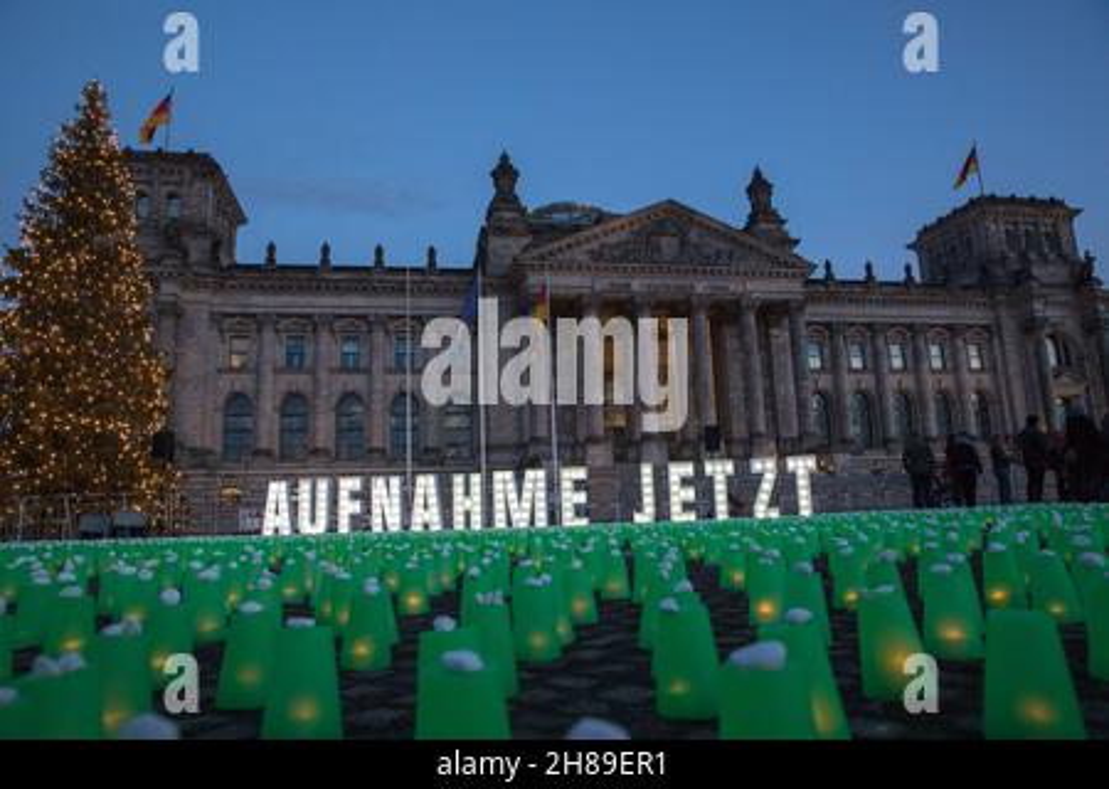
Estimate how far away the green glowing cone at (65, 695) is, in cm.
203.5
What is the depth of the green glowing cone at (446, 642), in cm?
267.3
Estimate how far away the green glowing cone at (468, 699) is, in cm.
215.8
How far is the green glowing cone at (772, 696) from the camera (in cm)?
201.6
